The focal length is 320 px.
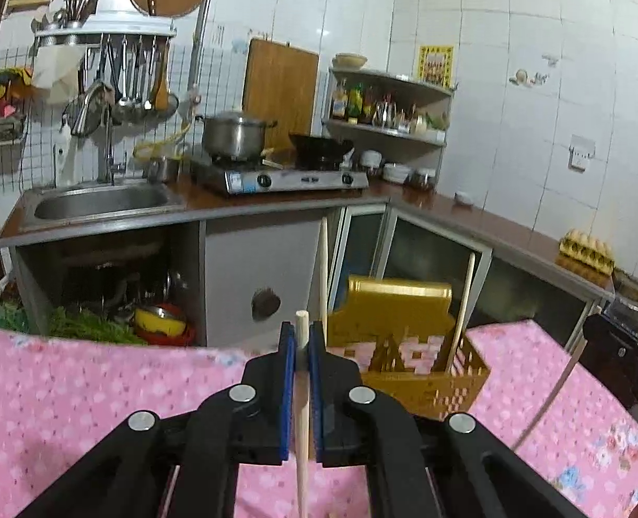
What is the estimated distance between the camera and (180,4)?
3.127 ft

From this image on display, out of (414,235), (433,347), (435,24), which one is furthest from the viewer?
(435,24)

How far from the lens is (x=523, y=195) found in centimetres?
146.8

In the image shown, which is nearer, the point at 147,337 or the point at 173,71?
the point at 147,337

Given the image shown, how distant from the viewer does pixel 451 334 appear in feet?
0.999

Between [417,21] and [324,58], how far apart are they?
30.37 inches

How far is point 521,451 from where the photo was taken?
28.2 centimetres

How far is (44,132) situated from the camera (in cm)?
84.1

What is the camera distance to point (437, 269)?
54.39 inches

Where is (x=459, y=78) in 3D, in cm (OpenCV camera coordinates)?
(85.4, -106.4, 157.5)

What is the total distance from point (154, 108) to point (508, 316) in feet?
5.493

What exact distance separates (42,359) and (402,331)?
1.432 feet

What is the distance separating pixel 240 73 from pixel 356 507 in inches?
63.05

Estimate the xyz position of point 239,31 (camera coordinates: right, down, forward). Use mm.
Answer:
(-360, -1071, 1206)

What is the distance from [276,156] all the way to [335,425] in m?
1.561

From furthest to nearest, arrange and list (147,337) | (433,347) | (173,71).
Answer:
(173,71) → (147,337) → (433,347)

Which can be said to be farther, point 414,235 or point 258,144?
point 414,235

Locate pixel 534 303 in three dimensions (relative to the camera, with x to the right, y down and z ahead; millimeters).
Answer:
(871, 180, 1085)

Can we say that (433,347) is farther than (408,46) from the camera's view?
No

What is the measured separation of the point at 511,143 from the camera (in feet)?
4.772

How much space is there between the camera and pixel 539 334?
1.713 ft

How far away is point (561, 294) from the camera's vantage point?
3.203 ft

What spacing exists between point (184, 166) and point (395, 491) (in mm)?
1412
